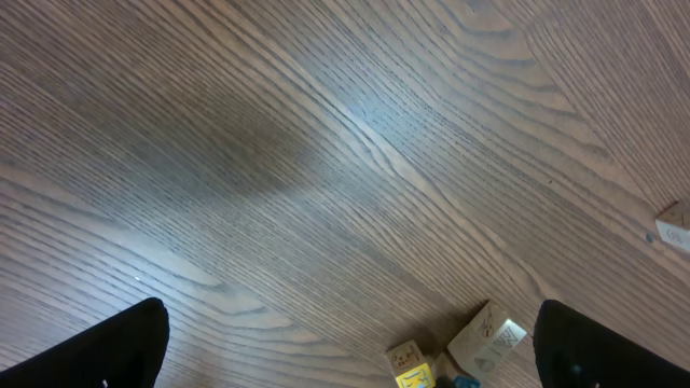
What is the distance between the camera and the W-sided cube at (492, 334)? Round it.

Roughly 30cm

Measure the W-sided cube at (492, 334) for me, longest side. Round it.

Roughly 6cm

